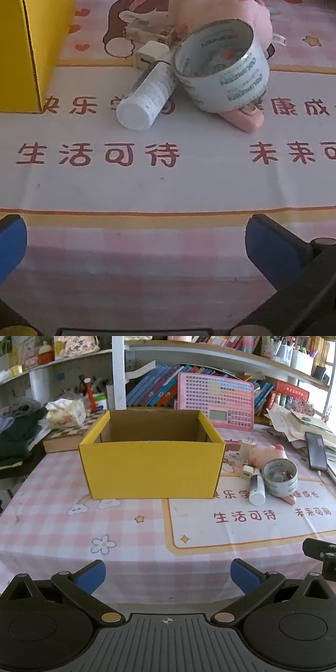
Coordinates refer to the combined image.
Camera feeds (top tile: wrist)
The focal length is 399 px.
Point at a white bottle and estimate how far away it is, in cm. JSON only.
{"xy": [146, 98], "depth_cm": 33.7}
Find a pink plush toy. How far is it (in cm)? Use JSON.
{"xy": [232, 10], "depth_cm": 39.1}
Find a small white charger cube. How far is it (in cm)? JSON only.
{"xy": [149, 54], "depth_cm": 39.9}
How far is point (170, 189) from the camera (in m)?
0.304
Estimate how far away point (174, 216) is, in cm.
28.6
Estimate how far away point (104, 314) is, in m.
0.283
